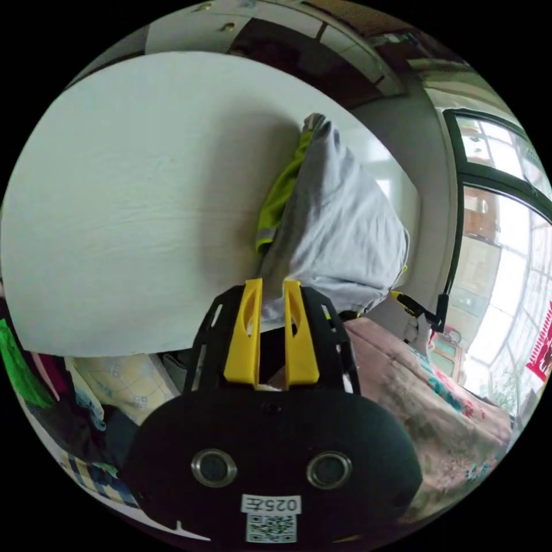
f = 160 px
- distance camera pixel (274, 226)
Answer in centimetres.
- about 17.6 centimetres
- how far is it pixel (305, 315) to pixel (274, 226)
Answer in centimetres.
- about 12.1 centimetres
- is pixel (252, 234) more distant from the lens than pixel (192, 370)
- yep
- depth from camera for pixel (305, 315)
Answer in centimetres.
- about 8.9 centimetres
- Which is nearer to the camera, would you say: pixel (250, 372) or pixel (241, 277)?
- pixel (250, 372)
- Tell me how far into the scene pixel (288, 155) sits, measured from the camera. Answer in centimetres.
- about 17.6 centimetres
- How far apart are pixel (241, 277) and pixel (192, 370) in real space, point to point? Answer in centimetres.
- about 15.6 centimetres
